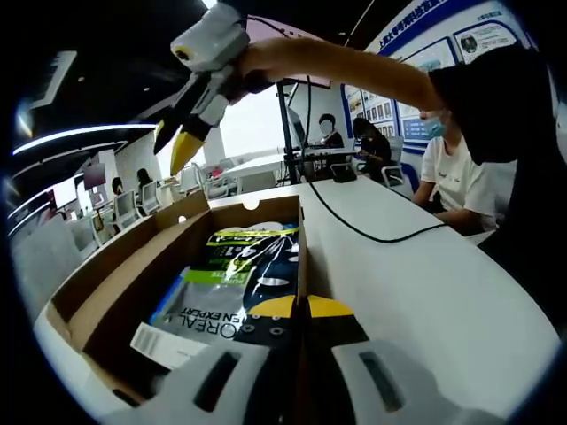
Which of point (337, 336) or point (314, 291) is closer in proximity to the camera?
point (337, 336)

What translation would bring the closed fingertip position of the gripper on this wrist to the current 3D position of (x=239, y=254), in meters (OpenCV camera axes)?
(-0.057, -0.009, 0.067)

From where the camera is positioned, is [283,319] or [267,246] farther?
[267,246]

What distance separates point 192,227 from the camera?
237mm

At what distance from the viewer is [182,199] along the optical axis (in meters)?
0.298

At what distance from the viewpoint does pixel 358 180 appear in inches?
27.20

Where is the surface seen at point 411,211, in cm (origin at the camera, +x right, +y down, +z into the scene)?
(26.6, -1.0, 36.9)

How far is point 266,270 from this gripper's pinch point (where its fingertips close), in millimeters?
47

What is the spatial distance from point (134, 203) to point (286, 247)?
3.151 meters

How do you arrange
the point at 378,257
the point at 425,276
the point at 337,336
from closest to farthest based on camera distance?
the point at 337,336
the point at 425,276
the point at 378,257

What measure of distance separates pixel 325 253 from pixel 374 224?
13.0cm

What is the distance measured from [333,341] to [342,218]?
0.348 m

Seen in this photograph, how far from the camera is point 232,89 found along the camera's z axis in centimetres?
16.4

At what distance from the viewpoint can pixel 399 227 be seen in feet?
1.032

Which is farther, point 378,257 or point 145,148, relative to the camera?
point 145,148

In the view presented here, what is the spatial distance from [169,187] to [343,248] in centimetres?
490.4

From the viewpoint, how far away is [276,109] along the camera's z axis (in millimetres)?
4066

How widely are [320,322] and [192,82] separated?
0.911 feet

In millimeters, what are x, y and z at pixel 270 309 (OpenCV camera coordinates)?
(-13, 51, 93)

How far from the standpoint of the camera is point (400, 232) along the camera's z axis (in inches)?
11.74

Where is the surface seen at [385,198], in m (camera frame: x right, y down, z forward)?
(0.245, -0.045, 0.463)

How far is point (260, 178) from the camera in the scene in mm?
2503

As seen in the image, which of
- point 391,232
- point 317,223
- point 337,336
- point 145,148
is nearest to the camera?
point 337,336

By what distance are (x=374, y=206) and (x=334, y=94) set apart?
4.923 metres

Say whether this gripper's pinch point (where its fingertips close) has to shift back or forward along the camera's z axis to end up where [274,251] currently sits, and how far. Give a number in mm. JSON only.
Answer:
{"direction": "forward", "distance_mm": 69}

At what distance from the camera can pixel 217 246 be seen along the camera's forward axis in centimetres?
21.0

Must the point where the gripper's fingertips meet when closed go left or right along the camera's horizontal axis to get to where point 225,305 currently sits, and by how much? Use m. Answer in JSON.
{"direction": "left", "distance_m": 0.052}
